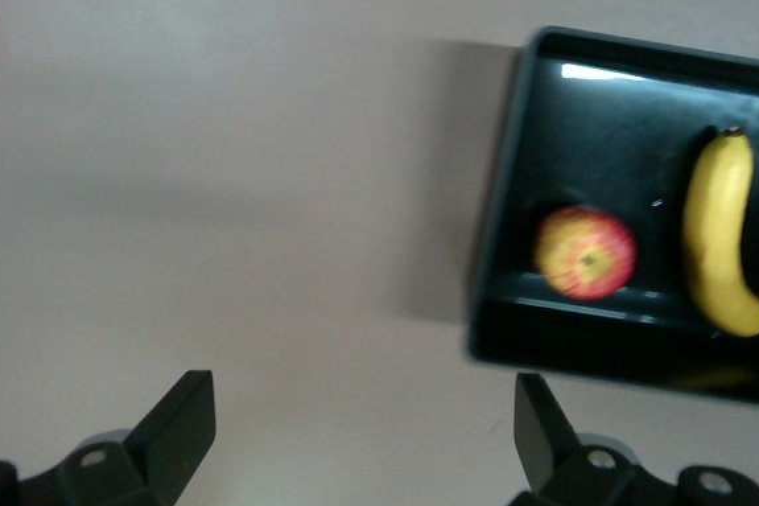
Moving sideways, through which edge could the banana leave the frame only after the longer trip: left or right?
left
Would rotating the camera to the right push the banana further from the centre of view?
no
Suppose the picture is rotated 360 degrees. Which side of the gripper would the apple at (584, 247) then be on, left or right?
right
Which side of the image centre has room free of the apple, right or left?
left
